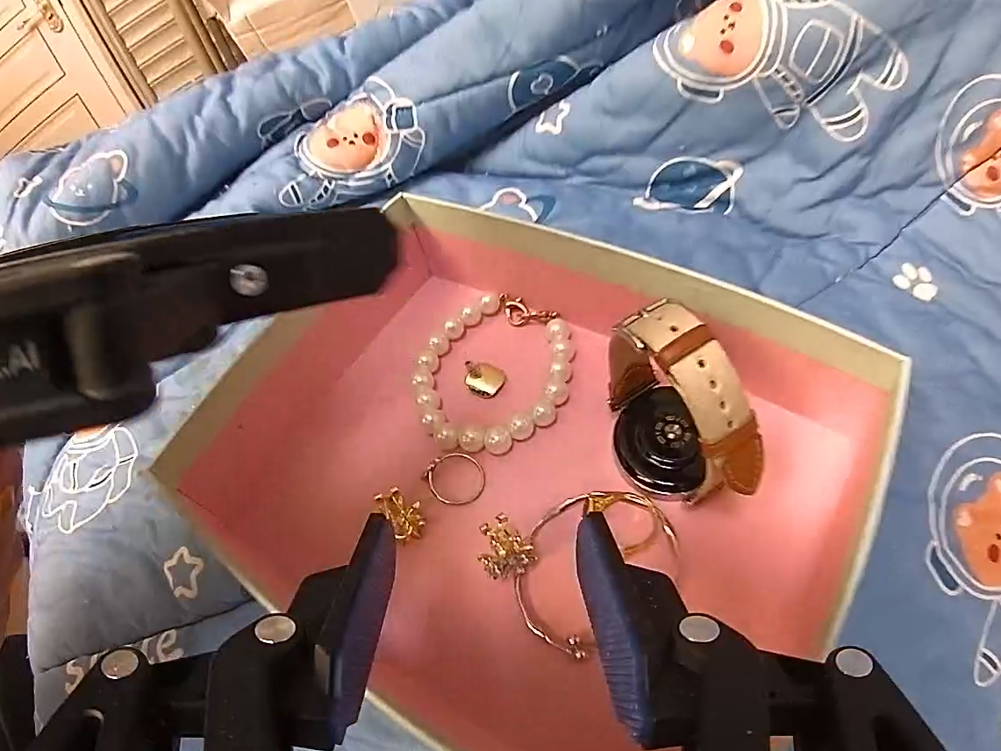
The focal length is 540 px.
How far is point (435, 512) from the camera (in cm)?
18.4
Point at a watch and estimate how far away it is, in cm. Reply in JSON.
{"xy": [657, 345], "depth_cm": 13.3}
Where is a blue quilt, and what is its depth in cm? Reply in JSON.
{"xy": [857, 75], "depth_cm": 16.1}
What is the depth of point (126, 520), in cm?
20.1
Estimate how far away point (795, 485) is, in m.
0.158
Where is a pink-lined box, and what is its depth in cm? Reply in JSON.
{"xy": [276, 468], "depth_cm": 20.9}
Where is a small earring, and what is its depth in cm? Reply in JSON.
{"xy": [408, 523], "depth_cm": 18.0}
